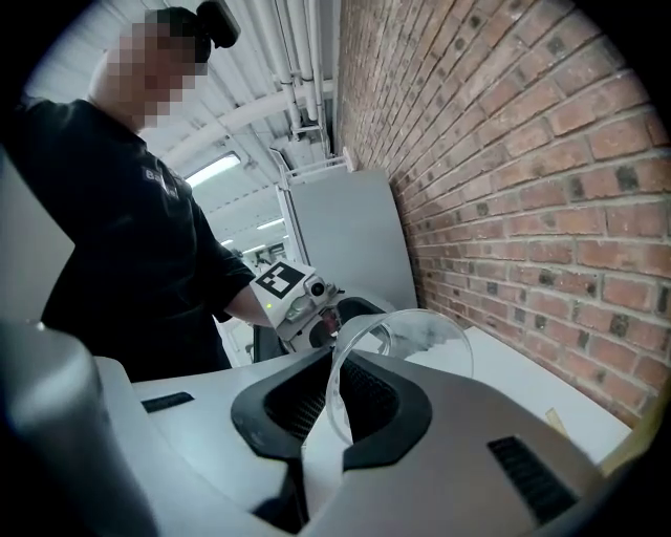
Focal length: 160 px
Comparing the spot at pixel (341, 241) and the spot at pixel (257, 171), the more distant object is the spot at pixel (257, 171).
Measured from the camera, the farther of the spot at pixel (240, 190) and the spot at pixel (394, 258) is the spot at pixel (240, 190).
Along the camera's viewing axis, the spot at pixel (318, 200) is 70.8 cm out.
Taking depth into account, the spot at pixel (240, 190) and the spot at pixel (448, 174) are 355.0 cm apart.
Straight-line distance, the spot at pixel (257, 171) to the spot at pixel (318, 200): 256.3 cm.
